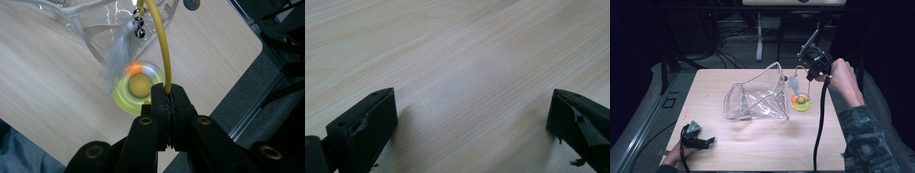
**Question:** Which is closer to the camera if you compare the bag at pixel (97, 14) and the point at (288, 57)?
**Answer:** The bag at pixel (97, 14).

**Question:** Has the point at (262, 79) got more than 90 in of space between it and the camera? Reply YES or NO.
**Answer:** NO.

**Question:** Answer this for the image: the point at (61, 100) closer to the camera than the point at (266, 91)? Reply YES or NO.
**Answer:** YES.

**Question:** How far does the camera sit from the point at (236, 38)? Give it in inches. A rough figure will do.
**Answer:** 18 in.

